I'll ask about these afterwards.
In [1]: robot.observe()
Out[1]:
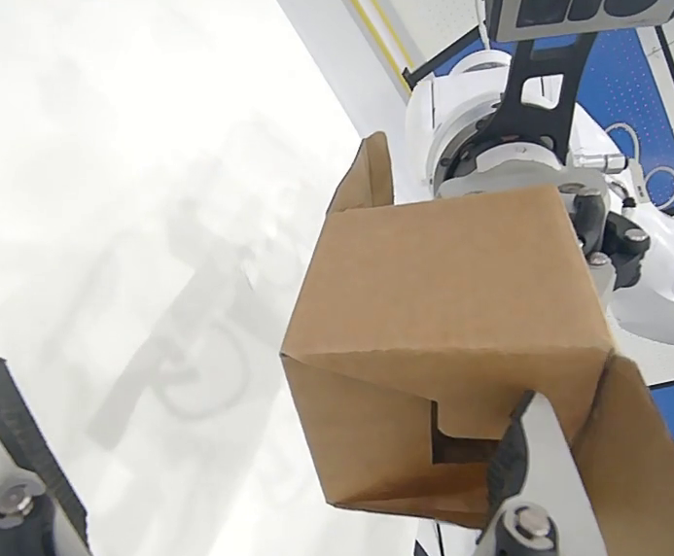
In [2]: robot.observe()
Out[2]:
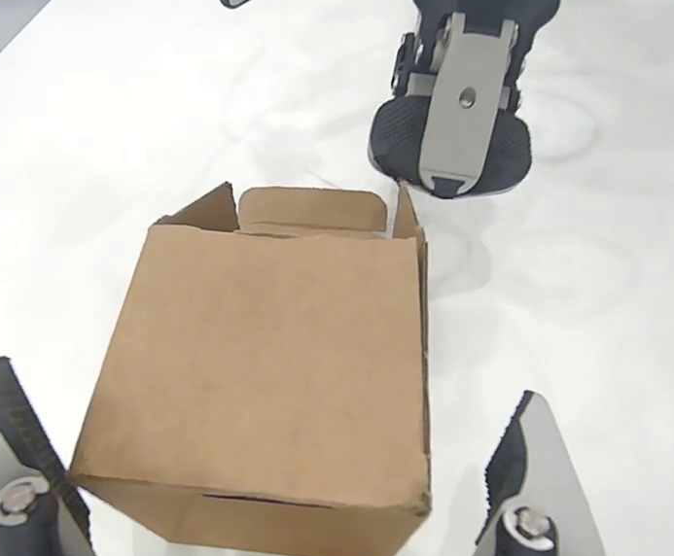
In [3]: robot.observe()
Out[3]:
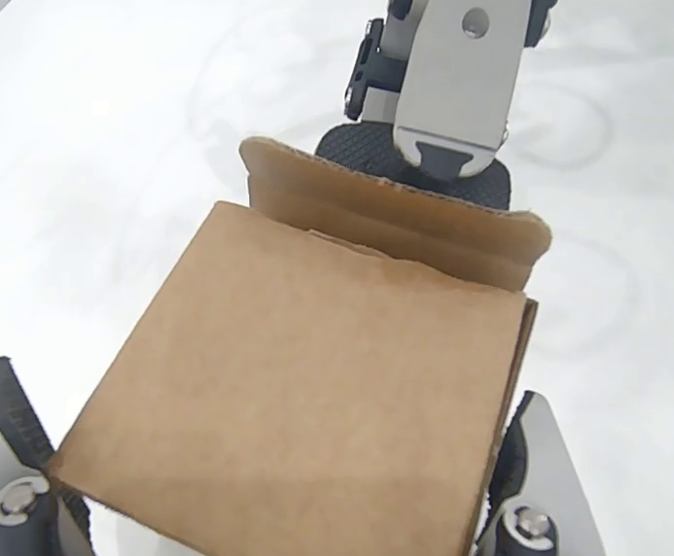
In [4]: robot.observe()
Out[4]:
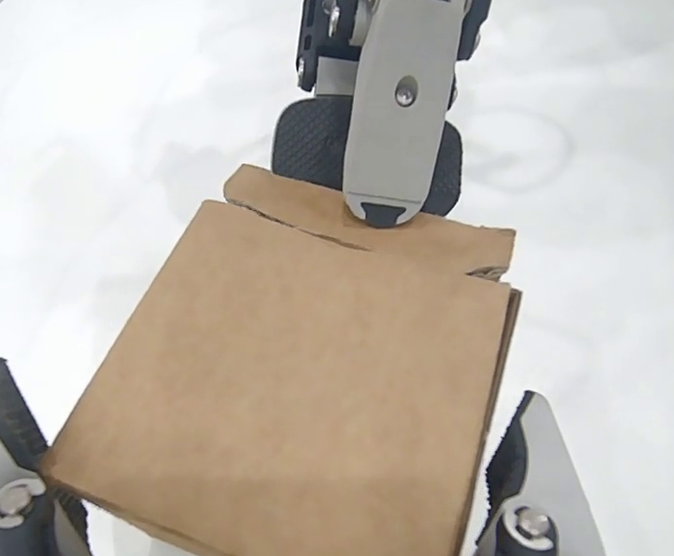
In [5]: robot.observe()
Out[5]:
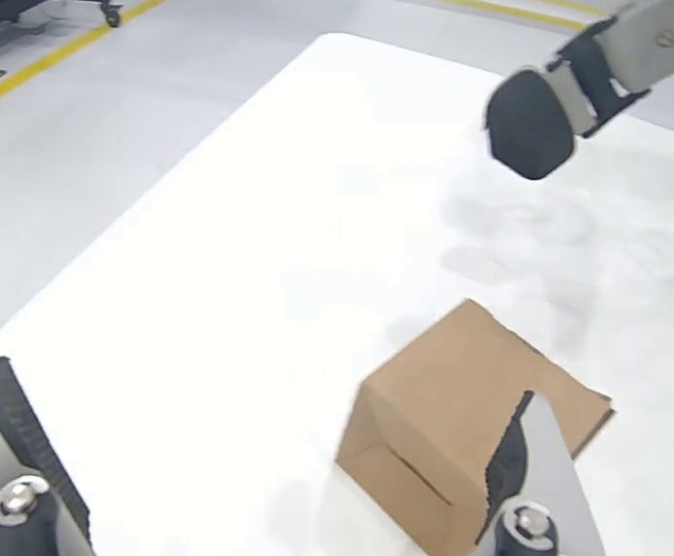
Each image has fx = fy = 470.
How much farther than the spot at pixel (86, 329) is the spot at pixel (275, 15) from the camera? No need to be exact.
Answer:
roughly 88 inches
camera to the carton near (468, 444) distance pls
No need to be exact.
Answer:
roughly 7 inches
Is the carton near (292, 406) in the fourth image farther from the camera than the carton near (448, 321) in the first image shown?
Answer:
nope
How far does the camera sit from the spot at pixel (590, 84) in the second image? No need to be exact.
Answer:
roughly 14 inches
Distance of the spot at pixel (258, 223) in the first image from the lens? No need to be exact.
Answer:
roughly 16 inches
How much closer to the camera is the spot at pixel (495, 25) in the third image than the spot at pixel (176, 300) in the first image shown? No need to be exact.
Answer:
8 inches
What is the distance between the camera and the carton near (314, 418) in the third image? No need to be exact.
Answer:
roughly 4 inches
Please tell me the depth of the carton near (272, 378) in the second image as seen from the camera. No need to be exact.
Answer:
roughly 4 inches
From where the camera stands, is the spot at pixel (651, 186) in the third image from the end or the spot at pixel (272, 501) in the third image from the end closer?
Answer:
the spot at pixel (272, 501) in the third image from the end
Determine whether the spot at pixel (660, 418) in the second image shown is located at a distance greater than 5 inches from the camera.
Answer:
yep
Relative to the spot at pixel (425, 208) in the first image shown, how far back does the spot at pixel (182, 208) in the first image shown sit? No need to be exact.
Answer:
roughly 7 inches
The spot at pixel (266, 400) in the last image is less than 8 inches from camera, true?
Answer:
nope
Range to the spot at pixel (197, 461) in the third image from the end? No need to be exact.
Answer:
roughly 3 inches
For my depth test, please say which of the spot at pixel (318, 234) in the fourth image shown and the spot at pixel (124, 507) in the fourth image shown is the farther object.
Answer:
the spot at pixel (318, 234) in the fourth image shown
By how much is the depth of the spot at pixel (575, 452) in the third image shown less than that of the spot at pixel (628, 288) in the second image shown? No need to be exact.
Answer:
3 inches
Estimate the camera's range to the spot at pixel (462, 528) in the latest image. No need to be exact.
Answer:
roughly 8 inches
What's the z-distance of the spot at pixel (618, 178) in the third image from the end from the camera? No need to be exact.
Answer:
roughly 10 inches
